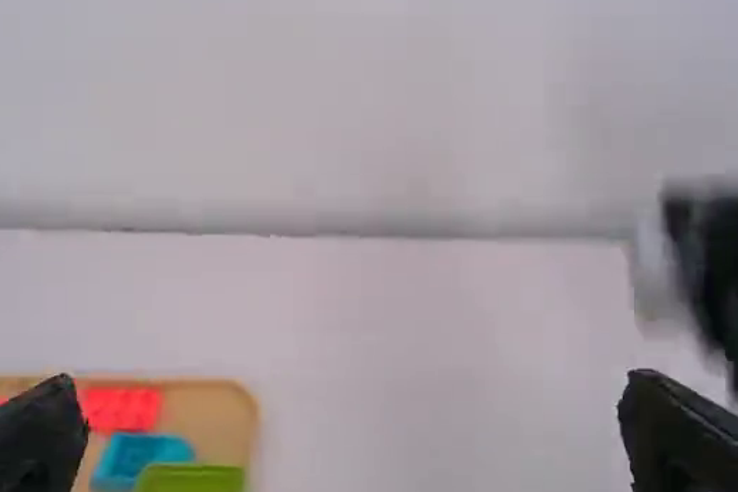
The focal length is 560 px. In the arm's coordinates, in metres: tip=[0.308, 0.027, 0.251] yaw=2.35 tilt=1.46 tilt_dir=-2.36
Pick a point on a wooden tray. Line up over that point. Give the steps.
Wooden tray: pixel (214, 413)
Going straight down, the gripper lands: below the picture
Error right in the picture: about -0.114 m
Error up in the picture: about 0.202 m
Picture right, in the arm's axes = (cos(yaw), sin(yaw)) = (cos(2.35), sin(2.35)) = (-0.703, 0.711)
Picture up, in the arm's axes = (-sin(yaw), cos(yaw)) = (-0.711, -0.703)
Move = error right * picture right + error up * picture up = -0.114 * (-0.703, 0.711) + 0.202 * (-0.711, -0.703) = (-0.063, -0.223) m
Target = tip + move = (0.308, 0.027) + (-0.063, -0.223) = (0.245, -0.196) m
Length of the move = sqrt((-0.063)^2 + (-0.223)^2) = 0.232 m
Already lined up (within 0.02 m)? 0.232 >= 0.02, so no
